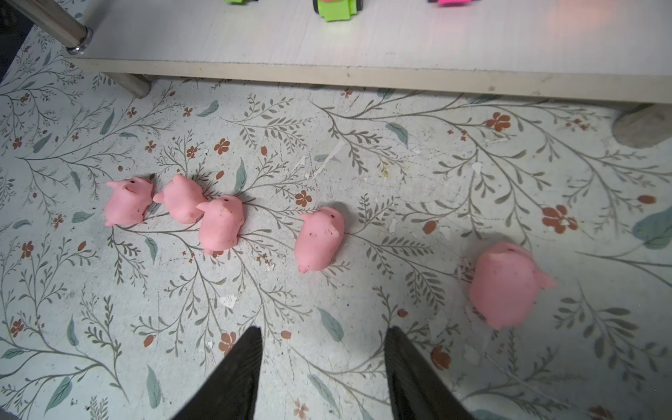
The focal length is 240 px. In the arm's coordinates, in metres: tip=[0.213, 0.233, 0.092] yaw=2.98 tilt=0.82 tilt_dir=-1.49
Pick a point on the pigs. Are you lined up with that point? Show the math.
Pigs: pixel (320, 238)
Going straight down, the gripper lands at: (349, 316)
Offset right in the image ≈ -0.015 m
Offset up in the image ≈ 0.049 m
Image right, in the arm's axes = (cos(yaw), sin(yaw)) = (cos(2.98), sin(2.98)) = (-0.987, 0.161)
Image up, in the arm's axes = (-sin(yaw), cos(yaw)) = (-0.161, -0.987)
Move = offset right × image right + offset up × image up = -0.015 × (-0.987, 0.161) + 0.049 × (-0.161, -0.987) = (0.007, -0.051) m
Goal = tip + move = (0.213, 0.233) + (0.007, -0.051) = (0.220, 0.182) m
Length of the move = √(0.007² + (-0.051)²) = 0.051 m
Lined up (within 0.02 m)? 0.051 ≥ 0.02, so no
